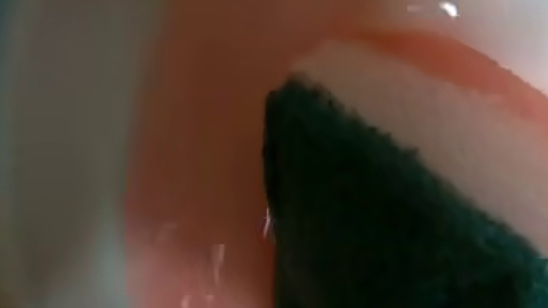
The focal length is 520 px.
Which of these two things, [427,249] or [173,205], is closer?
[427,249]

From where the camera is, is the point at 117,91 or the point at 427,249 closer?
the point at 427,249

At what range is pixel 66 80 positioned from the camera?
0.09m

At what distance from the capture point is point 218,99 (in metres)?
0.09

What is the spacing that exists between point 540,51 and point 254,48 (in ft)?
0.15

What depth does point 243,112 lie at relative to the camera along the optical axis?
0.09 meters

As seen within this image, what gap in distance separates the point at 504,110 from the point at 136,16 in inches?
2.36

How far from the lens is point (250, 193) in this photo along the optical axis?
0.10 metres

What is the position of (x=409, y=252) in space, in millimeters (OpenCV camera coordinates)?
(19, 14, 71)

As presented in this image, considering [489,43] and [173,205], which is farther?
[173,205]

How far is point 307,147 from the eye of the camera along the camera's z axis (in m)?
0.07

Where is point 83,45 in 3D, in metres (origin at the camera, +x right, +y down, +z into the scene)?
(-0.031, -0.018, 0.090)

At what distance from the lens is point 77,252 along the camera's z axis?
107mm

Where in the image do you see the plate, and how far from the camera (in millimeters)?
[59,206], 103 millimeters

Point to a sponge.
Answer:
(460,254)

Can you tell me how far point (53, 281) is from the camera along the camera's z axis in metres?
0.11

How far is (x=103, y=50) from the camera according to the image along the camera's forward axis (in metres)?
0.09

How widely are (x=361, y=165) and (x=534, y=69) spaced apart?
33 millimetres
